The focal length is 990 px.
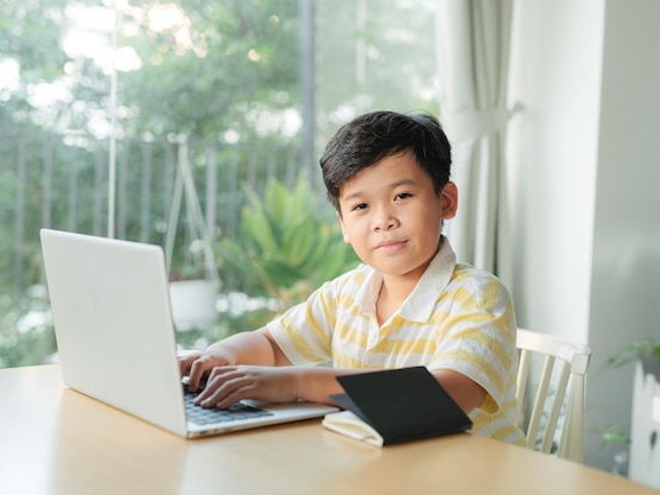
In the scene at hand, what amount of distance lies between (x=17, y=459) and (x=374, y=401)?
1.39ft

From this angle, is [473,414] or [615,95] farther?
[615,95]

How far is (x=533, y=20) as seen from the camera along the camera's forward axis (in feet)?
10.6

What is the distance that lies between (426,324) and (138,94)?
5.74 feet

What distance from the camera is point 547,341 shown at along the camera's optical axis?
5.55 ft

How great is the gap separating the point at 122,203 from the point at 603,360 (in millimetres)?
1544

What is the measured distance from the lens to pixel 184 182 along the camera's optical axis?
10.3 ft

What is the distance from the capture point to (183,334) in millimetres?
3170

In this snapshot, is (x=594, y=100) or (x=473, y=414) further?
(x=594, y=100)

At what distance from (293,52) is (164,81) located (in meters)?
0.50

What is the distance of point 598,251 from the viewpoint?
300 cm

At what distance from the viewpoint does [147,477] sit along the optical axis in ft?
3.50

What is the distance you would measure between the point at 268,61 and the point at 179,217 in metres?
0.60

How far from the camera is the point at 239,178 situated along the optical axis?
329 centimetres

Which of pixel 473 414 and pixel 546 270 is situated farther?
pixel 546 270

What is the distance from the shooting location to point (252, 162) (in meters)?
3.31

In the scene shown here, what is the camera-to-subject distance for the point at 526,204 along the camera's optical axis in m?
3.26

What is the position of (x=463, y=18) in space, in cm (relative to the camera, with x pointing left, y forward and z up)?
(-42, 315, 73)

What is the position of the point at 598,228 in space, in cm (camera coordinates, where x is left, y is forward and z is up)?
(-81, 300, 6)

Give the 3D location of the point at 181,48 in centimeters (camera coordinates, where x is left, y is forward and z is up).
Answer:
(46, 310, 62)

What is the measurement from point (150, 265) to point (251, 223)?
2159 millimetres
